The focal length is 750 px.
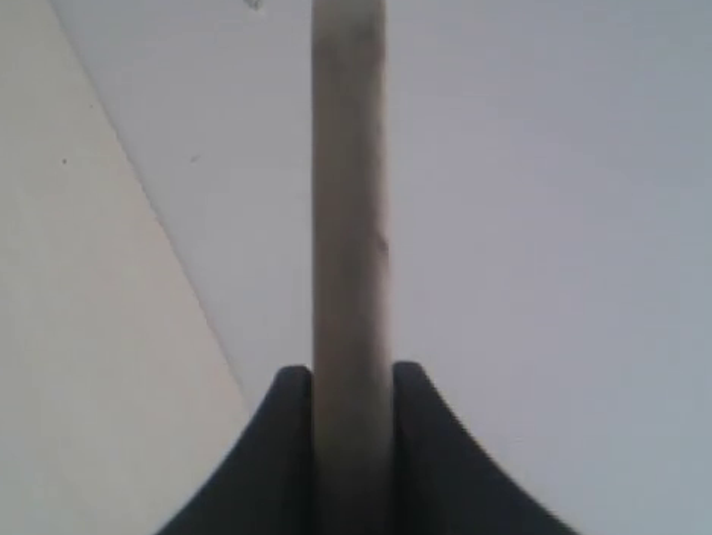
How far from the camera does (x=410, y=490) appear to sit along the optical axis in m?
0.090

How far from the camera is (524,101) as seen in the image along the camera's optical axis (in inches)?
17.66

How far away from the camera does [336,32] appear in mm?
90

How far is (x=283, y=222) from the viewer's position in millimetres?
509

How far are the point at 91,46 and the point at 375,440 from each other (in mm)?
450

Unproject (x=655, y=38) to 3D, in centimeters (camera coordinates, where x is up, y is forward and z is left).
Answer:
(12.9, 42.2, -16.9)

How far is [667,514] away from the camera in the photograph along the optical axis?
554 mm

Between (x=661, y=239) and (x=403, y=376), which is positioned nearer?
(x=403, y=376)

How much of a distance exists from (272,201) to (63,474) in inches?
8.59

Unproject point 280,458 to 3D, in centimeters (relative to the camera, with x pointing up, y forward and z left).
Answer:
(-2.2, 9.0, 0.9)

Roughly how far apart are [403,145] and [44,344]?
239 millimetres

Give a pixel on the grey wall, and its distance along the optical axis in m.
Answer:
(583, 104), 0.443 m

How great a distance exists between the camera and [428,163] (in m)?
0.474

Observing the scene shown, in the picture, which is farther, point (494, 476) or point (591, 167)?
point (591, 167)

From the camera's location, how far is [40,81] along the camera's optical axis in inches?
16.91

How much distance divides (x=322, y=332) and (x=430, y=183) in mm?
395

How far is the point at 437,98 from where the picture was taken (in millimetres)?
456

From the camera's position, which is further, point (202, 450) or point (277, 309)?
point (277, 309)
